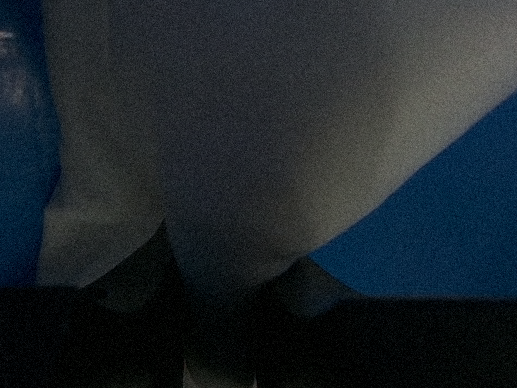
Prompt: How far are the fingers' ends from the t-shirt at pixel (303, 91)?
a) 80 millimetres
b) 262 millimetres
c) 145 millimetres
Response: a)

